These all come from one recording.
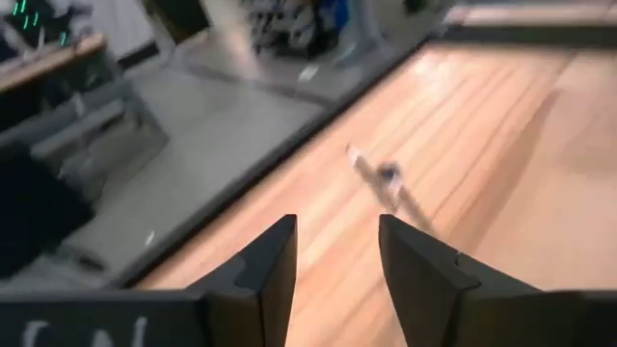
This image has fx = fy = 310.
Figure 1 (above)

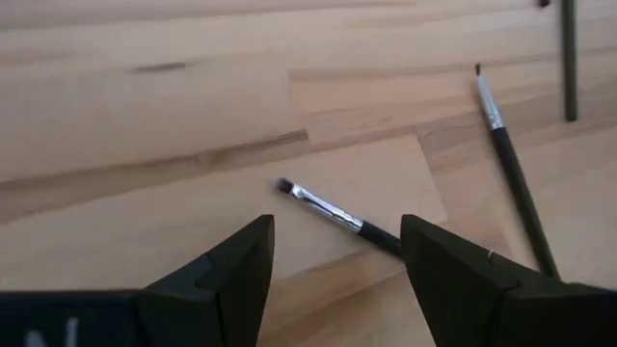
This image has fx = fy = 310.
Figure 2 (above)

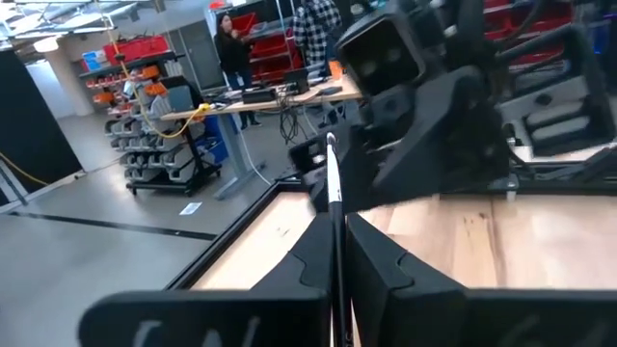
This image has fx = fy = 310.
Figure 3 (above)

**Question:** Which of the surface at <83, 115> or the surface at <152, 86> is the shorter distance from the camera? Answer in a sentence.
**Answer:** The surface at <152, 86> is closer.

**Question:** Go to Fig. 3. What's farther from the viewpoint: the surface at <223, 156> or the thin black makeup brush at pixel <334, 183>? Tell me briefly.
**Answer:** the surface at <223, 156>

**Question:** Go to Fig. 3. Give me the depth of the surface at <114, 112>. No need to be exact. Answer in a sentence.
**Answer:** I'd estimate 304 cm.

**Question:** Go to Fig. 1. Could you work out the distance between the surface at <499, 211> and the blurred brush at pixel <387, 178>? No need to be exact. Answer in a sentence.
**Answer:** The distance is about 13 cm.

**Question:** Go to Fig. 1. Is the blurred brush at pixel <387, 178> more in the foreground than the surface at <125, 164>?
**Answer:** Yes

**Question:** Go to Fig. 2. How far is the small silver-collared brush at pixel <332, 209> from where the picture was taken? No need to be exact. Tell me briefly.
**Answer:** About 12 cm from the camera.

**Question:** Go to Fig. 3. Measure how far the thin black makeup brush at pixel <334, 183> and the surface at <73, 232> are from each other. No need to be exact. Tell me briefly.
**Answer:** About 346 cm apart.

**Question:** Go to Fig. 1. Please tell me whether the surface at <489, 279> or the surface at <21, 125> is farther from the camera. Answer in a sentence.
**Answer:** The farther one is the surface at <21, 125>.

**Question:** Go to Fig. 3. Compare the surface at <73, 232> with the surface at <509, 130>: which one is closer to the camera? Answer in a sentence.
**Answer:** The closer one is the surface at <509, 130>.

